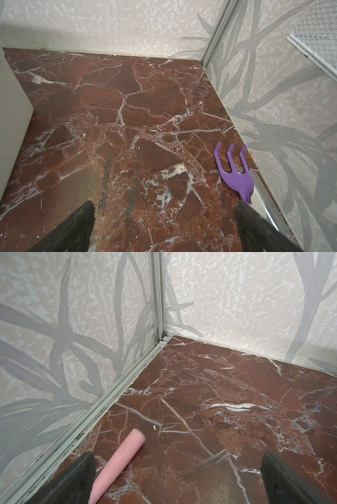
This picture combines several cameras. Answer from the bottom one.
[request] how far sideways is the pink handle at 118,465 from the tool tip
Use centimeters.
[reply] 8.0 left
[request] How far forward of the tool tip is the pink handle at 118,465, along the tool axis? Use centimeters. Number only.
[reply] 8.8
